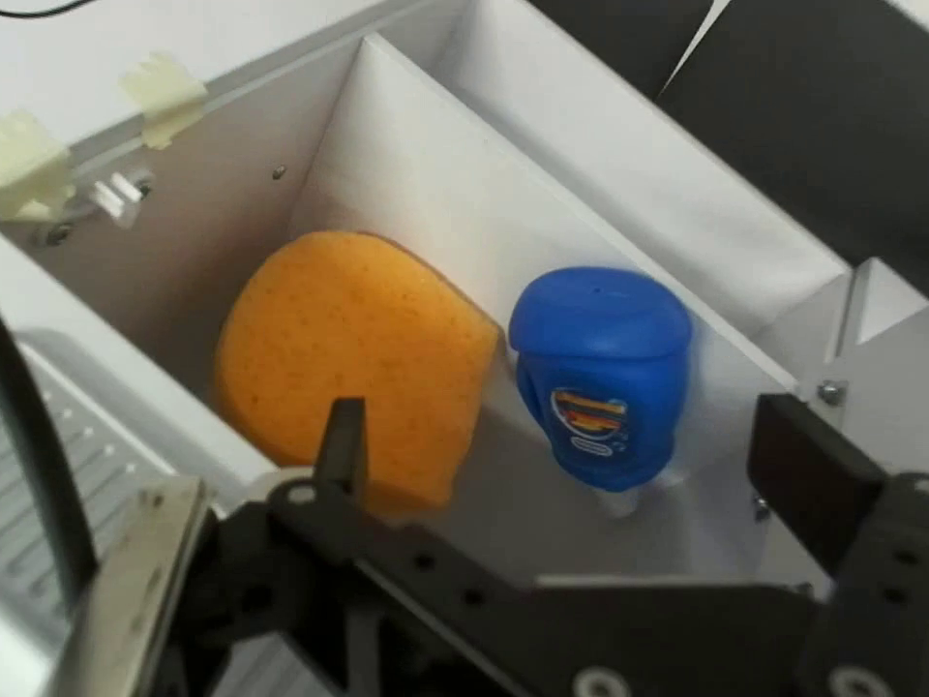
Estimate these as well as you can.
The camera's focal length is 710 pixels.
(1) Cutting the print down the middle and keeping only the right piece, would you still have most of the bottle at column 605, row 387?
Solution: yes
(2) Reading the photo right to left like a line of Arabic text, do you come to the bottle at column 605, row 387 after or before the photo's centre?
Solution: before
